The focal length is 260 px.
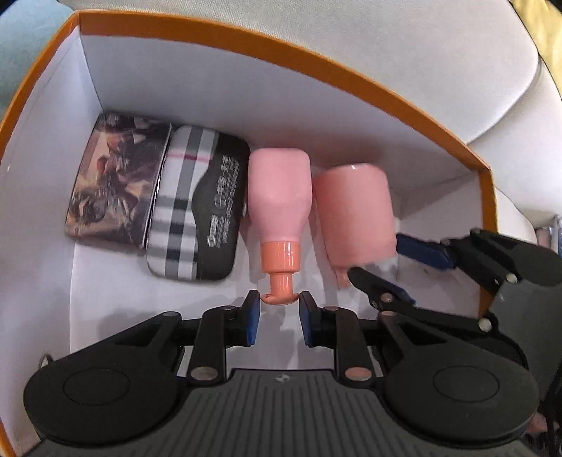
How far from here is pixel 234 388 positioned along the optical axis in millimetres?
55

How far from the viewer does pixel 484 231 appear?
0.524 ft

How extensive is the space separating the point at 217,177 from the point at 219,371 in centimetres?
13.6

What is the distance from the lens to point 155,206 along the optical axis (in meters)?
0.154

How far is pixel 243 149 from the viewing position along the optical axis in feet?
0.593

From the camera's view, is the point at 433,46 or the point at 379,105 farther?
the point at 433,46

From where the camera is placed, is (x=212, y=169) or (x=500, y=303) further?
(x=212, y=169)

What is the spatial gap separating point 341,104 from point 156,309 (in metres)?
0.179

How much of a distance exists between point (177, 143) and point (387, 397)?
0.181 m

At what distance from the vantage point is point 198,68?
11.0 cm

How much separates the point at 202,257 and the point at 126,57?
0.131 meters

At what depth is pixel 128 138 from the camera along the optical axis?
14.5 cm

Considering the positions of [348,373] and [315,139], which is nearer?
[348,373]

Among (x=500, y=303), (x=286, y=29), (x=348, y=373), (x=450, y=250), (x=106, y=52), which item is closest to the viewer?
(x=348, y=373)

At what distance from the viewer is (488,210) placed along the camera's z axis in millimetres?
165

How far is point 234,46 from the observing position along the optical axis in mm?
96

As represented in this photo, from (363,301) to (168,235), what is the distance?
0.581 feet

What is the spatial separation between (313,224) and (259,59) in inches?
5.58

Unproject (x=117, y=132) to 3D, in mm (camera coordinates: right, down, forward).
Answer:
(-114, -72, 141)

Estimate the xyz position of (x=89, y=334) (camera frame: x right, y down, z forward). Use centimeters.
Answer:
(-14.2, 7.0, 14.1)

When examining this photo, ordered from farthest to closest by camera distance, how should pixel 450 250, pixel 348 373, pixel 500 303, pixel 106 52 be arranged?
pixel 450 250, pixel 500 303, pixel 106 52, pixel 348 373

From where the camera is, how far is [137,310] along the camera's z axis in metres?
0.158

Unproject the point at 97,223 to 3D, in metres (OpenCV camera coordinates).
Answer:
(-0.117, -0.009, 0.132)
